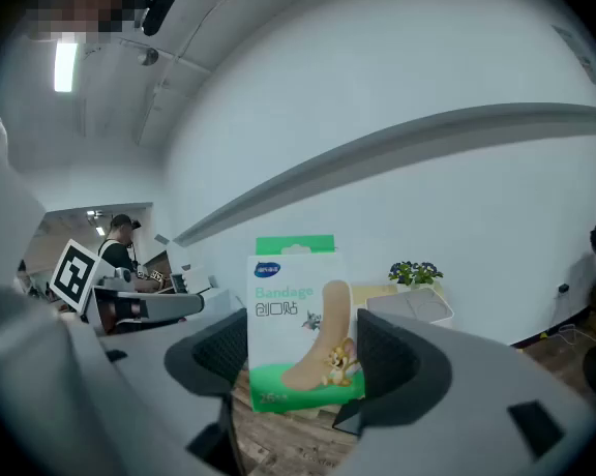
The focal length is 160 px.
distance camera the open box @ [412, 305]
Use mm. 408 mm
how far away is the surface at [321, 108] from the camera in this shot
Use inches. 26.1 in
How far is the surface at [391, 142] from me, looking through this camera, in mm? 653 mm
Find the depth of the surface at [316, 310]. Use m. 0.089 m
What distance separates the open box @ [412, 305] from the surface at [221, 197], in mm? 1335 mm
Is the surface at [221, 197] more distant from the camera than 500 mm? Yep
